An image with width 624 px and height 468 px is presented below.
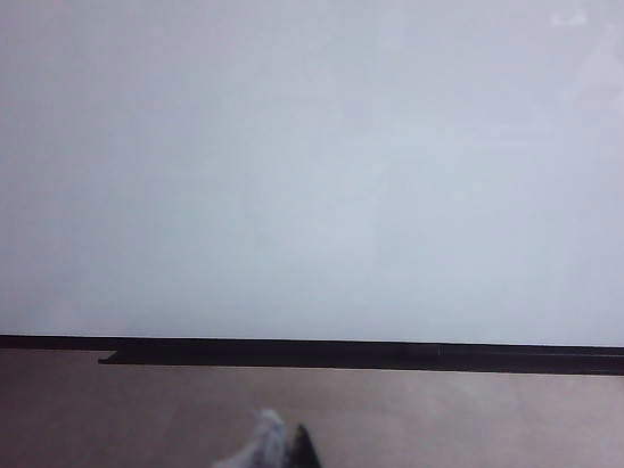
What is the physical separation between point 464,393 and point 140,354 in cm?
110.8

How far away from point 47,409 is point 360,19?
124.3 centimetres

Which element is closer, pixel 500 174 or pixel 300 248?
pixel 500 174

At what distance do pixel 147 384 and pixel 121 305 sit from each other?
901 millimetres

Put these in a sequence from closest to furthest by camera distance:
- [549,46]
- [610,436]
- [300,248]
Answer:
[549,46]
[300,248]
[610,436]

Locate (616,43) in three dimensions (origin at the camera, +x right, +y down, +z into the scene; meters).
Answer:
(0.229, -0.143, 0.381)

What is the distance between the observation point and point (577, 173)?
0.422m

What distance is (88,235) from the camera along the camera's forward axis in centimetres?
49.4

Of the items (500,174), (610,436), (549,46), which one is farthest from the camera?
(610,436)

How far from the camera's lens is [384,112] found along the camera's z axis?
0.420 metres

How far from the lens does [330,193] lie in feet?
1.485

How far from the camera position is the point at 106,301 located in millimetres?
521

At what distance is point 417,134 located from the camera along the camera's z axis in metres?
0.424

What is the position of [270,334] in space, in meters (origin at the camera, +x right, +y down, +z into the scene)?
(-0.041, 0.100, 0.518)

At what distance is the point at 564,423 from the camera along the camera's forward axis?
4.223ft

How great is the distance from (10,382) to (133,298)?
1.068 meters

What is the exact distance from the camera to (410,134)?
424 mm

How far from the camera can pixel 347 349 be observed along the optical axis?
505 millimetres

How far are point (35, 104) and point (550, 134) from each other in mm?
427

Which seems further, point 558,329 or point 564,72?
point 558,329

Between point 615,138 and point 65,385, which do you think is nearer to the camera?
point 615,138

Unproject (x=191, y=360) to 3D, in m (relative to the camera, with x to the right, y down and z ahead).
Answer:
(-0.115, 0.121, 0.502)

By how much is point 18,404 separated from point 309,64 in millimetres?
1249
